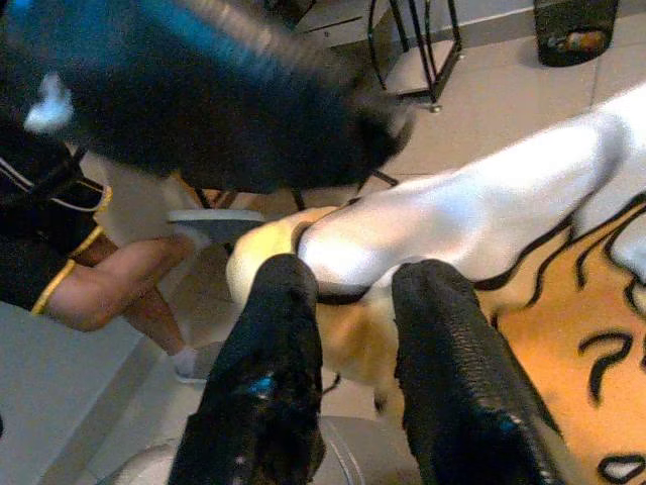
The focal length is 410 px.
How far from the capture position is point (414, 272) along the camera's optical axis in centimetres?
9.3

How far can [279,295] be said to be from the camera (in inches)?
3.04

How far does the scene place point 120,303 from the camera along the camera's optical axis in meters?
0.867

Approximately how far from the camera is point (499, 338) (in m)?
0.069

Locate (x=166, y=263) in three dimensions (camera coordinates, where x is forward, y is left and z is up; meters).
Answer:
(0.916, 0.350, -0.054)

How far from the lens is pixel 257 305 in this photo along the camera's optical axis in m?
0.076

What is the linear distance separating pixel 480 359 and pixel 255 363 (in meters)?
0.035

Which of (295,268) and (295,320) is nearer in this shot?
(295,320)

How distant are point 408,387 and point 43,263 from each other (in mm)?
894

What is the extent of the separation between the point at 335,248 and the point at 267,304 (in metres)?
0.039

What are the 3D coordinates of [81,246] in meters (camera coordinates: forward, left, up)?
(0.908, 0.537, -0.016)

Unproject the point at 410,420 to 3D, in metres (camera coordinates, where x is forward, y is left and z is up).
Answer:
(0.071, -0.015, -0.032)

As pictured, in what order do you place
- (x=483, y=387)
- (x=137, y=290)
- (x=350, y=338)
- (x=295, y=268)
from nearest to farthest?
(x=483, y=387) < (x=295, y=268) < (x=350, y=338) < (x=137, y=290)

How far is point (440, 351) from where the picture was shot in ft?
0.222

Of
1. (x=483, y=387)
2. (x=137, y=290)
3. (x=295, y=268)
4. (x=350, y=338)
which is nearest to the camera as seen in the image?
(x=483, y=387)

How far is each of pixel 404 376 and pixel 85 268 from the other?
0.917 metres

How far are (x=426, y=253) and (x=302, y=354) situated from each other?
0.056 m

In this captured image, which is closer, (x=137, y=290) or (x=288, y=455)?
(x=288, y=455)

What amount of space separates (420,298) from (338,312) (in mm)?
35

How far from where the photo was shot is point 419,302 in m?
0.082

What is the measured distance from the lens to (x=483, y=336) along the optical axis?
67 millimetres

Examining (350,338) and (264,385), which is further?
(350,338)

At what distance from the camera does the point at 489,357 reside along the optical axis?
0.207 feet
